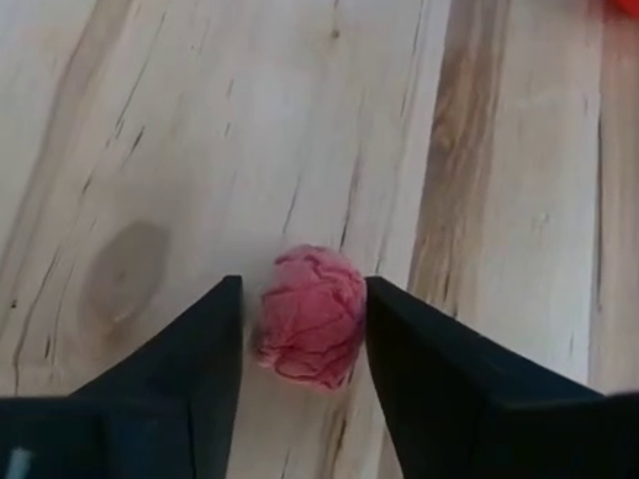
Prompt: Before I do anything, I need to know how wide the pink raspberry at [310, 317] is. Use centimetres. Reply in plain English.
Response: The pink raspberry at [310, 317] has a width of 2.0 cm.

